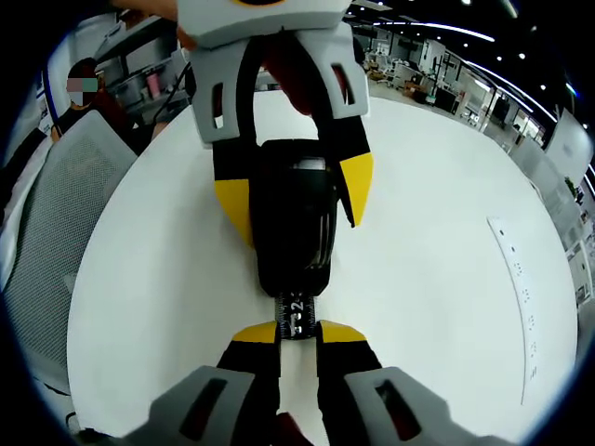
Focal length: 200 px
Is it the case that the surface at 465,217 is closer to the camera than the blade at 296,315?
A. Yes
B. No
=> B.
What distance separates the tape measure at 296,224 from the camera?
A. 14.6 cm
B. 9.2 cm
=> B.
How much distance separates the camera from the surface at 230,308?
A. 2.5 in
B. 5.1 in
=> B.
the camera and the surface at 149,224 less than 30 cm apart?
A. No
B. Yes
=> B.
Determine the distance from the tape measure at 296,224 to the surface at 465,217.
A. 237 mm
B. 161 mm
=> A.
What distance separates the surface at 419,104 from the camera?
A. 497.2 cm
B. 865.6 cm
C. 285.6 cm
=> C.
